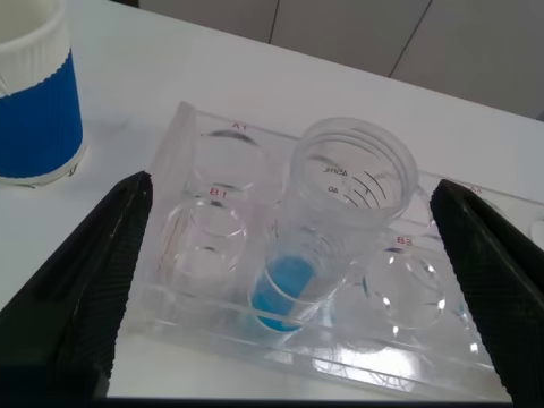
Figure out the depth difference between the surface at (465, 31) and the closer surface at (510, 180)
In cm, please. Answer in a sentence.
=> It's 64.0 cm deeper.
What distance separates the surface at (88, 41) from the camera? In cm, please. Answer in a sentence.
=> The surface at (88, 41) sits about 27.5 cm away.
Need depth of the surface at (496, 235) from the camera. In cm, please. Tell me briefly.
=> 9.5 cm from the camera.
